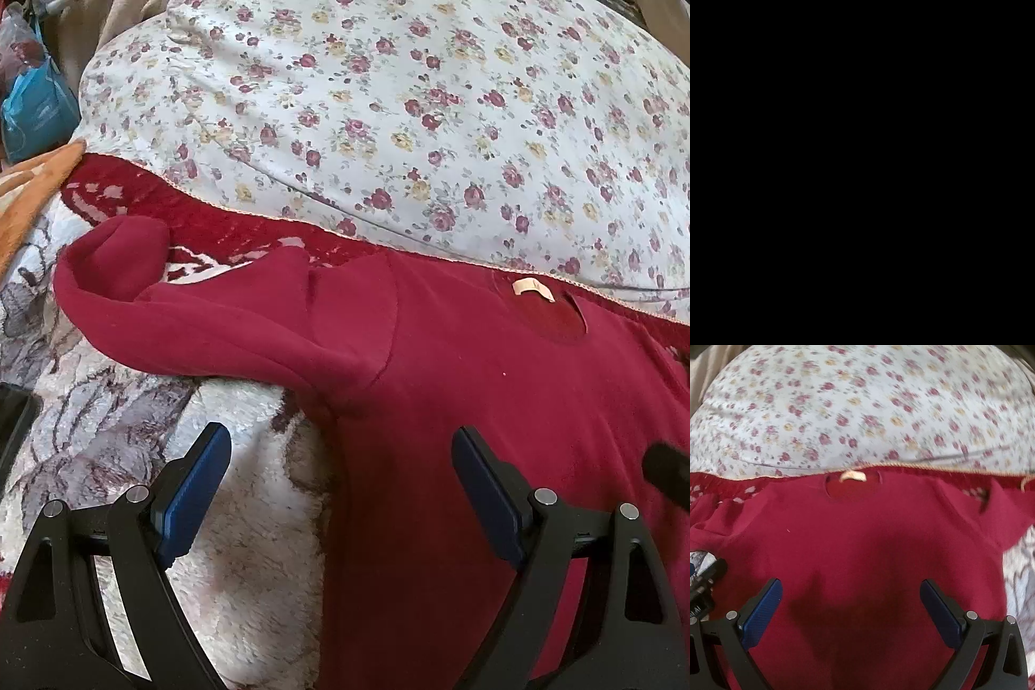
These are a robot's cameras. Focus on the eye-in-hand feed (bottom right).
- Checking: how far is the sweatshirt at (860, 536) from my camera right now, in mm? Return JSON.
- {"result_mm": 187}
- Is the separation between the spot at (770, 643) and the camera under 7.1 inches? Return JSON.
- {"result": true}
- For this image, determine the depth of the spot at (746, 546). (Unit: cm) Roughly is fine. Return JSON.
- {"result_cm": 18}
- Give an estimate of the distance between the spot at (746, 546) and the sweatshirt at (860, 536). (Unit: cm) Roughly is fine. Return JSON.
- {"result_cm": 15}
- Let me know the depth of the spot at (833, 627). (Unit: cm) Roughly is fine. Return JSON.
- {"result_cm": 12}
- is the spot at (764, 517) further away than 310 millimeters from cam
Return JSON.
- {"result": false}
